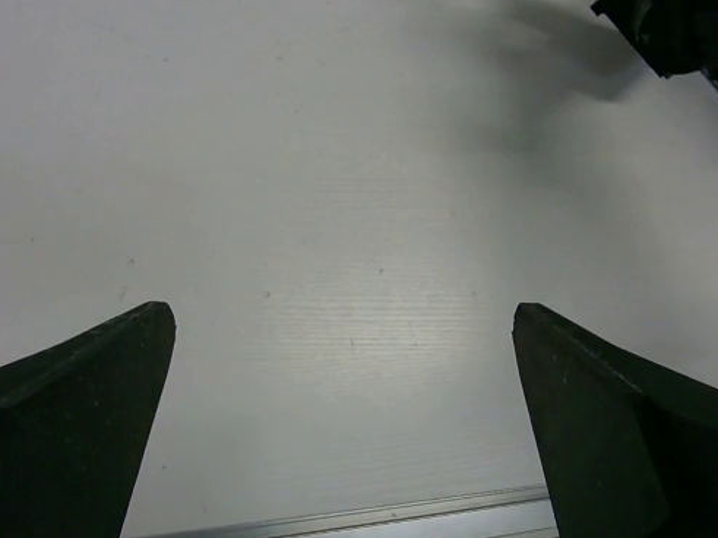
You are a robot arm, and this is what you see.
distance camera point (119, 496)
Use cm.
Point (119, 496) sits about 12.1 centimeters away.
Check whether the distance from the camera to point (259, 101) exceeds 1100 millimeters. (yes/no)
no
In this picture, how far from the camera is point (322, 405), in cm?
Somewhere near 39.0 centimeters.
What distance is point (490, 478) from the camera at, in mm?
I'd estimate 411 millimeters.
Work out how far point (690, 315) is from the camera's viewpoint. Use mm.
Approximately 490 millimeters.
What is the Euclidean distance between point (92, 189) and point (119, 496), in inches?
About 12.0 inches.
